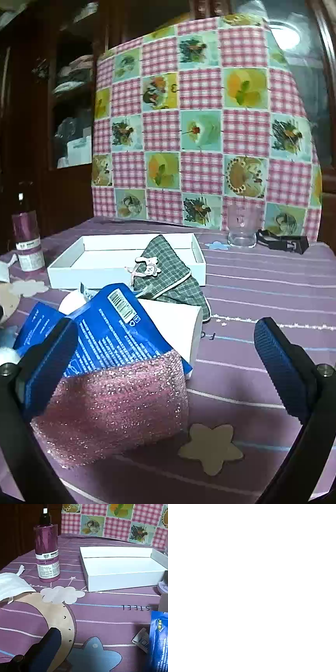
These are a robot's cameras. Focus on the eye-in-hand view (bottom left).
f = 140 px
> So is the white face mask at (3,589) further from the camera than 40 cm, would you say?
no
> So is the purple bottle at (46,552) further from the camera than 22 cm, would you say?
yes
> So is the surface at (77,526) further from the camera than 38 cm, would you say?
yes
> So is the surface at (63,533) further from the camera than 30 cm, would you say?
yes
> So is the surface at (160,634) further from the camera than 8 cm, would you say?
yes
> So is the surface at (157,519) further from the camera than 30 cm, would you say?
yes
